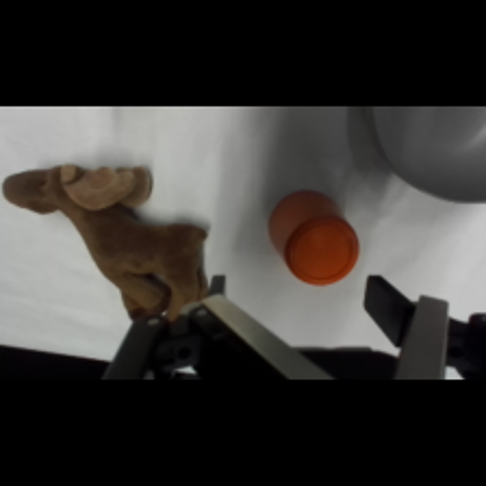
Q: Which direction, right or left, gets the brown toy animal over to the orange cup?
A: right
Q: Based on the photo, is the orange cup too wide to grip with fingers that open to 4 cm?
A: yes
